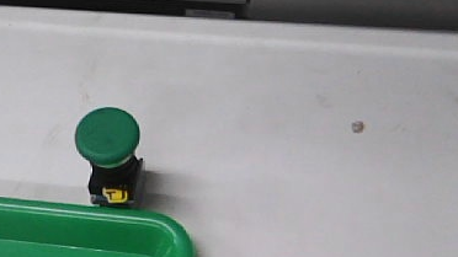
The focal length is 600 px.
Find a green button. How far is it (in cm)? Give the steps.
Location: (106, 133)
Opposite edges: (85, 158), (129, 114)
Apparent span = sqrt((129 - 85)^2 + (158 - 114)^2) = 62 px
True span ≈ 3.7 cm
Distance from the camera = focal length * true span / apparent span = 600 * 3.7 / 62 = 35.8 cm
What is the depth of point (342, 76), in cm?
44.8
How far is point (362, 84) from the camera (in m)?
0.444
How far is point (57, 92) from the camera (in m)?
0.460
